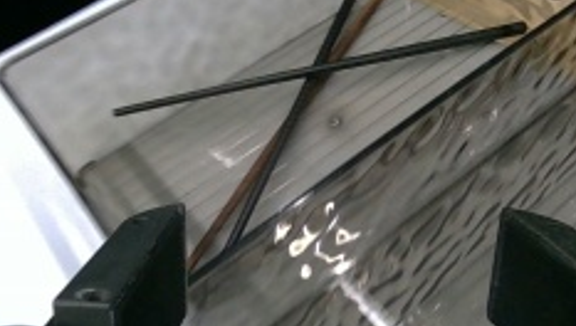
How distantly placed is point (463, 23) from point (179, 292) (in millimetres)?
290

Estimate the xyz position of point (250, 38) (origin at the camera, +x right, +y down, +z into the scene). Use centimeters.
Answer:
(-2.2, -7.4, 32.7)

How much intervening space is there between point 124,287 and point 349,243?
149mm

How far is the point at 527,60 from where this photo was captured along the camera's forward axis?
0.718 feet

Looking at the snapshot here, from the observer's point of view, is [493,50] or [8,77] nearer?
[8,77]

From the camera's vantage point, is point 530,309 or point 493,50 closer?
point 530,309

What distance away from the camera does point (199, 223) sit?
26.8 cm

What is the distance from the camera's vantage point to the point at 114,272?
0.07m

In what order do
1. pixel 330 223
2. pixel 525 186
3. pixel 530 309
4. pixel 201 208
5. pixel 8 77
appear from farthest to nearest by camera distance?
pixel 201 208, pixel 8 77, pixel 525 186, pixel 330 223, pixel 530 309

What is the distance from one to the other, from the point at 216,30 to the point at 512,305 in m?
0.25

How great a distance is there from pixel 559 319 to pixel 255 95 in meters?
0.26

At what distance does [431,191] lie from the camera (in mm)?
236

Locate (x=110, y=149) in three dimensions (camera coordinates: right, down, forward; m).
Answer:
(-0.101, -0.007, 0.306)

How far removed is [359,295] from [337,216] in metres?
0.03

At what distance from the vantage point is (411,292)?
0.21 metres

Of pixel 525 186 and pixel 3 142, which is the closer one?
pixel 525 186

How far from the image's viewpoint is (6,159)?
0.32 m

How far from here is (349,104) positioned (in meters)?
0.30

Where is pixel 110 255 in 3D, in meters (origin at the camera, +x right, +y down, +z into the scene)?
(-0.027, 0.014, 0.080)

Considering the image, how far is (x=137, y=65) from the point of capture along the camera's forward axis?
289 millimetres

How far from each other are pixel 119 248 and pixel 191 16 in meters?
0.23

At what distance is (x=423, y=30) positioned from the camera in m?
0.34

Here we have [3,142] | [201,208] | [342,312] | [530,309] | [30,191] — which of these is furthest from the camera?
[3,142]
